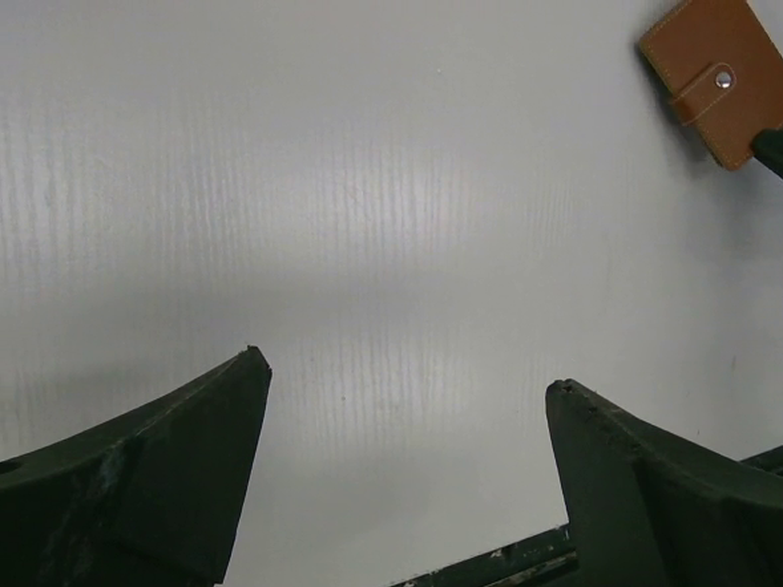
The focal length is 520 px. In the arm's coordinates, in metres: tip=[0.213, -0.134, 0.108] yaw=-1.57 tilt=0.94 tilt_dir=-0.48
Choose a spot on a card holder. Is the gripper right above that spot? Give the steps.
Card holder: at (722, 80)
Spot straight below the gripper: (296, 353)
Gap right in the image: about 0.267 m
Gap up in the image: about 0.159 m
Image right, in the arm's axes = (cos(yaw), sin(yaw)) = (cos(-1.57), sin(-1.57)) = (0.001, -1.000)
Image up, in the arm's axes = (-sin(yaw), cos(yaw)) = (1.000, 0.001)
Move = gap right * image right + gap up * image up = 0.267 * (0.001, -1.000) + 0.159 * (1.000, 0.001) = (0.159, -0.267) m
New position = tip + move = (0.213, -0.134) + (0.159, -0.267) = (0.372, -0.401) m
Length of the move = sqrt(0.159^2 + (-0.267)^2) = 0.311 m
Lined up (within 0.02 m)? 0.311 >= 0.02, so no
